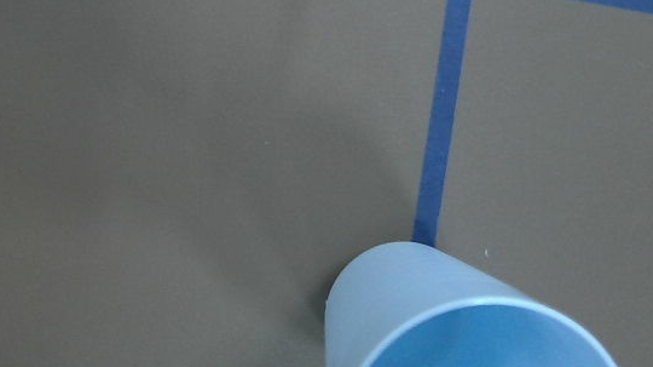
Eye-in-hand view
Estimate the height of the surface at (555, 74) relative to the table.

It's 0.0 cm up.

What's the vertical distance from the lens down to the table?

The camera is at 21.4 cm.

